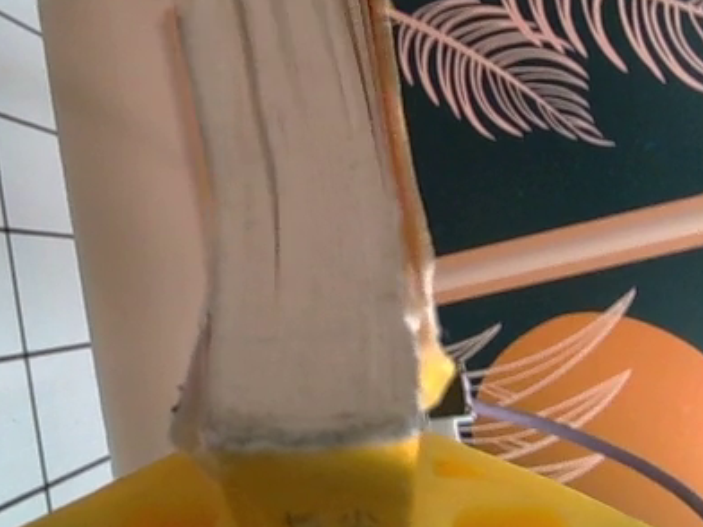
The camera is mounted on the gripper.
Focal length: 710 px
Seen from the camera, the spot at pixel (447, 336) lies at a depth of sixty-seven centimetres.
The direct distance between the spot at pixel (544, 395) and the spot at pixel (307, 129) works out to sixty-three centimetres.
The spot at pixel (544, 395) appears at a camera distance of sixty-five centimetres.
